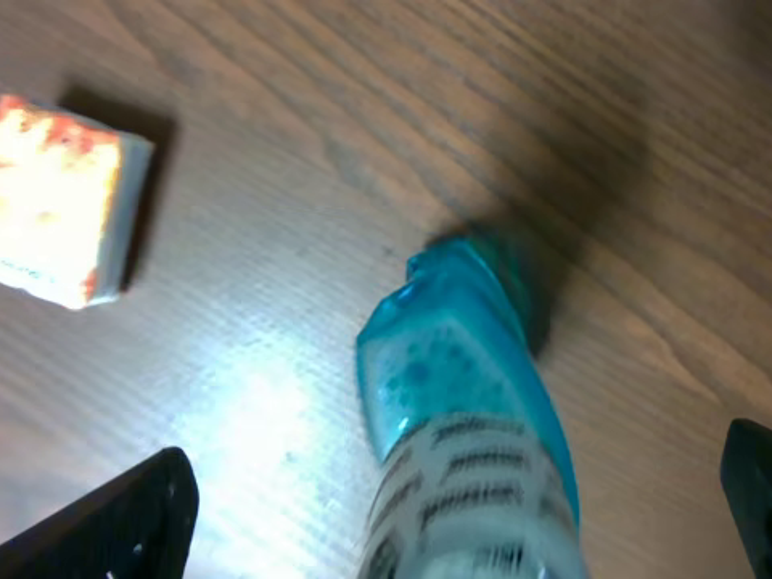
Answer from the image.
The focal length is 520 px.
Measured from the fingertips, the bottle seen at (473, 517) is 0.029m away.
